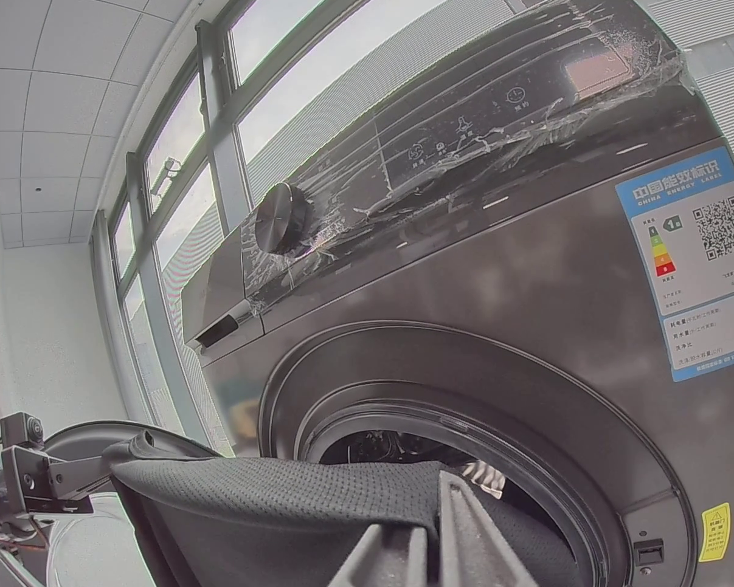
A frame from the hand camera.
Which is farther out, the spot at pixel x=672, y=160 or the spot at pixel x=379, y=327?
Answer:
the spot at pixel x=379, y=327
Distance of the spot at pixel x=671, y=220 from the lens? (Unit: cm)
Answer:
10.9 cm
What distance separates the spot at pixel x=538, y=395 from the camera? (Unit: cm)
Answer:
16.8 cm
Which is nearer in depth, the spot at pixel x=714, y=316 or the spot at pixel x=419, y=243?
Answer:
the spot at pixel x=714, y=316
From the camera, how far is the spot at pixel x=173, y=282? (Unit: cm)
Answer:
231.7 cm
